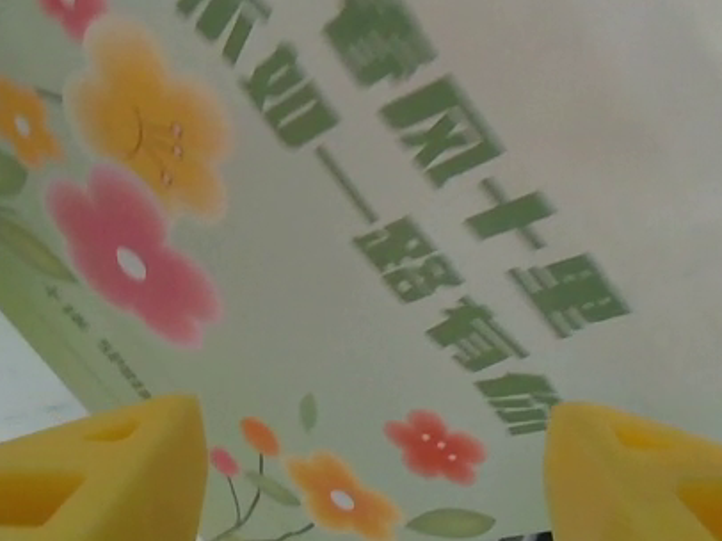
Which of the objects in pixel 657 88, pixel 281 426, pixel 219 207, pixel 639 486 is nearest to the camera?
pixel 639 486

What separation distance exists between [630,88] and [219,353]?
145mm

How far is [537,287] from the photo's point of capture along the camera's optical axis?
0.148 meters

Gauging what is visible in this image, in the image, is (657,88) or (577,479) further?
(657,88)

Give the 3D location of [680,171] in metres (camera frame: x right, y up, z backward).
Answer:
(0.055, 0.017, -0.118)

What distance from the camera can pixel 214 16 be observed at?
5.51 inches

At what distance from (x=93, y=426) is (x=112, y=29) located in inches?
4.18

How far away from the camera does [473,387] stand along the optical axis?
17.5 centimetres

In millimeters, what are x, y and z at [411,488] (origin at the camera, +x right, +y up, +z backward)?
(15, -65, -212)

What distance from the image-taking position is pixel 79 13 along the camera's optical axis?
15.7 cm

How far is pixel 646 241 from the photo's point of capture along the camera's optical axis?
13.0 centimetres

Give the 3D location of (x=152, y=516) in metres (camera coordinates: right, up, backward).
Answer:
(-0.022, -0.026, -0.077)

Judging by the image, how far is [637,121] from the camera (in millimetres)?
116

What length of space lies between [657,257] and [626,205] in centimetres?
1.3

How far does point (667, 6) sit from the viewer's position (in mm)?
103

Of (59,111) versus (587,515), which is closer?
(587,515)

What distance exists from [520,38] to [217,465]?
19.8cm

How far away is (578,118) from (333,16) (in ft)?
0.159

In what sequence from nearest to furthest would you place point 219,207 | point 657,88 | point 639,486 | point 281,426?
1. point 639,486
2. point 657,88
3. point 219,207
4. point 281,426

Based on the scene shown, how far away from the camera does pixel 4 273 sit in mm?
254

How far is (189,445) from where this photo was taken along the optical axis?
8.9 centimetres

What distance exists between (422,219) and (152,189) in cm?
7.7

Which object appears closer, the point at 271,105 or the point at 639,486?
the point at 639,486
